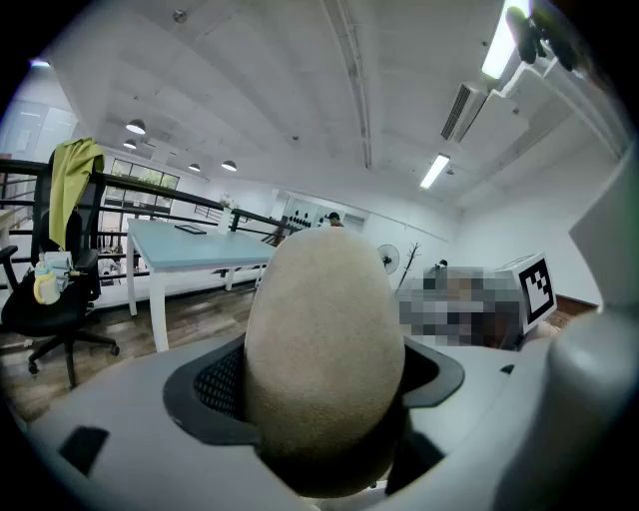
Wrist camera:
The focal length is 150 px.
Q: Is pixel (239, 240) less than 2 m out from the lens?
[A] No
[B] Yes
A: B
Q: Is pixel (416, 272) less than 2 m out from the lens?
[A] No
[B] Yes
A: A
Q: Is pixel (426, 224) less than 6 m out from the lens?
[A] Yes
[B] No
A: A
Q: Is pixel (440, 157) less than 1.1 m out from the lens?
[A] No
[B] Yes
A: A
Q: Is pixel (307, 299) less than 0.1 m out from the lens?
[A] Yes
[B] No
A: A
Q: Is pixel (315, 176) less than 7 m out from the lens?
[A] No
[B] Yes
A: B
